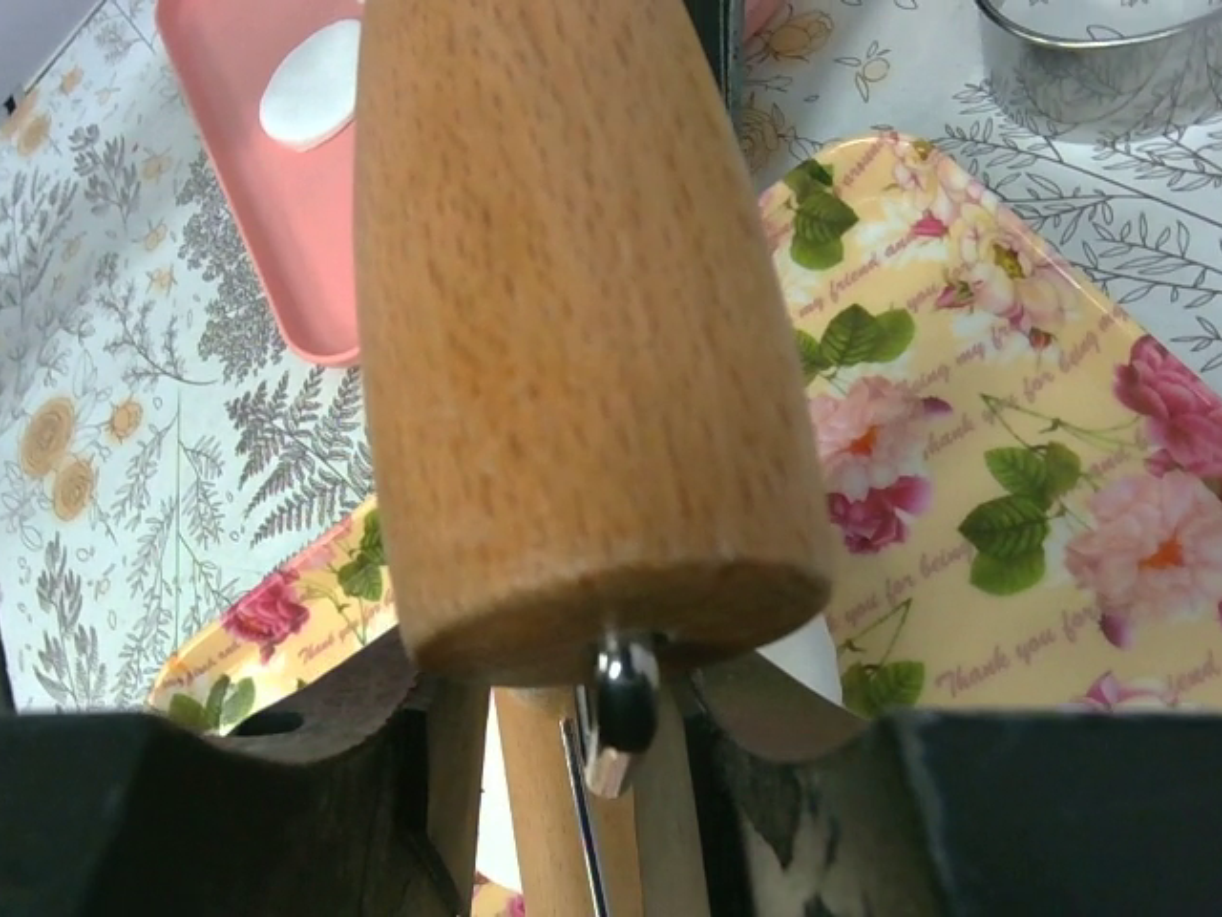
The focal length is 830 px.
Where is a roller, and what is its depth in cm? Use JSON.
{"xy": [568, 325], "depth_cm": 7.3}
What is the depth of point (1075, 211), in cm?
20.1
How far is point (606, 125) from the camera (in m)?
0.08
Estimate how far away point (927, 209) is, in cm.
21.2
